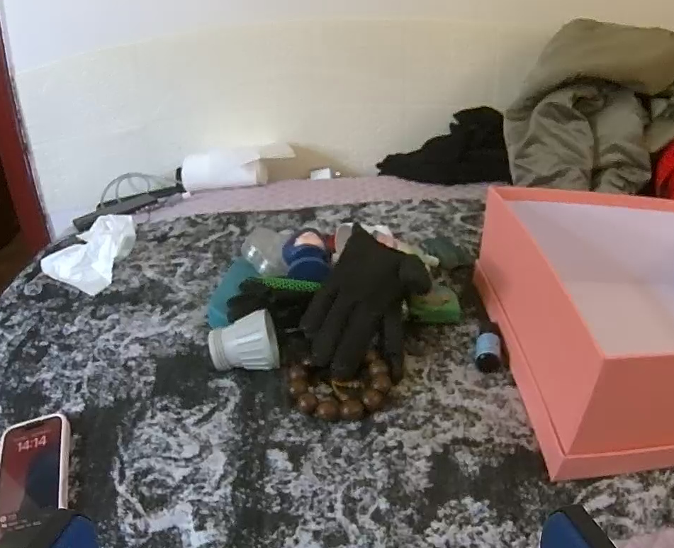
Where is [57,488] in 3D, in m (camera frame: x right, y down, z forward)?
(-0.244, 0.178, 0.346)

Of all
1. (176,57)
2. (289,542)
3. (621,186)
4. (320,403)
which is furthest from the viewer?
(176,57)

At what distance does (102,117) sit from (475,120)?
78.5 cm

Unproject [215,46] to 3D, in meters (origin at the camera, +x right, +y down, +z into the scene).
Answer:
(-0.234, -0.469, 0.902)

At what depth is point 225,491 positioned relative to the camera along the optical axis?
1.191 feet

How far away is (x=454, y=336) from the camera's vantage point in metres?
0.538

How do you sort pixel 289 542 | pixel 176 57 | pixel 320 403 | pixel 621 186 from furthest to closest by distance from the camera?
1. pixel 176 57
2. pixel 621 186
3. pixel 320 403
4. pixel 289 542

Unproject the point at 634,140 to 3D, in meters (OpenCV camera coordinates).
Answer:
(0.495, -0.243, 0.698)

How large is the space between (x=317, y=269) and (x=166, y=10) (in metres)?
0.697

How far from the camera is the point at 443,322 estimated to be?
55.2cm

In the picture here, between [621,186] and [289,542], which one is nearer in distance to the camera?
[289,542]

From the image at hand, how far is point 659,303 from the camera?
0.571 meters

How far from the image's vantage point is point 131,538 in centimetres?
32.0

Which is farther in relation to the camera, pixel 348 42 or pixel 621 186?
pixel 348 42

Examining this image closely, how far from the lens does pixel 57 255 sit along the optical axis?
65.3 cm

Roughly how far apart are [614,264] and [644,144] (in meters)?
0.302

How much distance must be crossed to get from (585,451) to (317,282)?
328 millimetres

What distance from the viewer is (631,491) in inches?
13.39

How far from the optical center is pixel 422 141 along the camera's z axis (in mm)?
1014

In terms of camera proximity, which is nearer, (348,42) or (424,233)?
(424,233)

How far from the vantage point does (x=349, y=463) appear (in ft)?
1.276

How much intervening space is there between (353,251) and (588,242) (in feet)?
0.973

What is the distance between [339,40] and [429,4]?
0.198 meters
